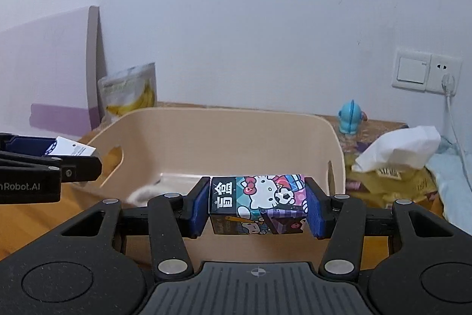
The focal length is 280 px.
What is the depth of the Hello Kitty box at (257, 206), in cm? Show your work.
True size ≈ 2.7 cm
Edges: (257, 175), (258, 234)
Apparent size = √((258 - 257)² + (234 - 175)²) = 59 px
Distance = focal length × true size / apparent size = 280 × 2.7 / 59 = 12.8 cm
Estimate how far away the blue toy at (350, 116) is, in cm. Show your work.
True size ≈ 6.9 cm
Edges: (350, 101), (350, 134)
Apparent size = 134 - 101 = 33 px
Distance = focal length × true size / apparent size = 280 × 6.9 / 33 = 58.5 cm
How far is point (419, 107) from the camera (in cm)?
59.2
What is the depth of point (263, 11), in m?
0.59
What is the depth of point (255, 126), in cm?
38.5
